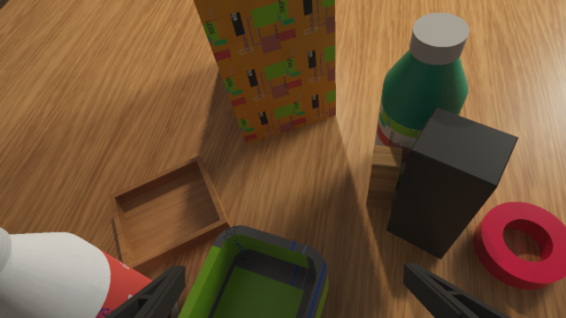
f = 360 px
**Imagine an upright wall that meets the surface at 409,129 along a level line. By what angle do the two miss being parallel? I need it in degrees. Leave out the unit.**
1

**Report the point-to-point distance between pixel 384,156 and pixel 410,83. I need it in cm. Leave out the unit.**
5.5

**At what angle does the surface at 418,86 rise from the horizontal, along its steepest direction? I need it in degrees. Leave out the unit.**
64

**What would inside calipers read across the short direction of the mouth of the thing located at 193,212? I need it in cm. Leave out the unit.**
6.8

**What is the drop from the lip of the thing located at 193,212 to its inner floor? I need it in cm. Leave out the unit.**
1.3

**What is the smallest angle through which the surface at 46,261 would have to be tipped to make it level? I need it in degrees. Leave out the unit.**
67

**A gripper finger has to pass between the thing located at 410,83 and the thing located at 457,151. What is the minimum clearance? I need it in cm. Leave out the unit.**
0.6

